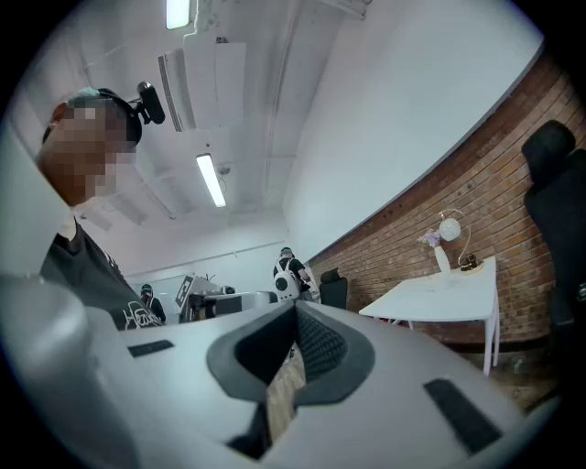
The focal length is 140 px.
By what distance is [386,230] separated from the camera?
1.202 metres

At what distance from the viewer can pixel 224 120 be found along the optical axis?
1.186 m

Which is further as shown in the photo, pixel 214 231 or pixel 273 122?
pixel 214 231

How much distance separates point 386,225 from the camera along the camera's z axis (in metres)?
1.194

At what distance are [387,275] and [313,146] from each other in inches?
74.94

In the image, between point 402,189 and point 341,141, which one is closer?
point 402,189

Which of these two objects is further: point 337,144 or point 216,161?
point 216,161

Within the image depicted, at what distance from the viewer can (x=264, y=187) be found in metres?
3.032

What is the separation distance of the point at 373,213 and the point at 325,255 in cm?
143.4

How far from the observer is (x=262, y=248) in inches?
136.00

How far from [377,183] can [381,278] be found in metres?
1.005

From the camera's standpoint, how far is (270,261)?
3.379 m

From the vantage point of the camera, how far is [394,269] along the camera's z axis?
1183 millimetres

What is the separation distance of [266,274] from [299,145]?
2.838 m

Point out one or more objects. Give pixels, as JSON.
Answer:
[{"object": "table", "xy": [439, 299]}, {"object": "person", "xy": [287, 276]}]

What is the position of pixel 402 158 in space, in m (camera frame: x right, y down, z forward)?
(0.773, -0.546, 0.771)

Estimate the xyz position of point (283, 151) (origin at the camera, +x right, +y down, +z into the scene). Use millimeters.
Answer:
(-201, -1487, 2274)

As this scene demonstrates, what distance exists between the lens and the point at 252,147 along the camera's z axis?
204.4cm
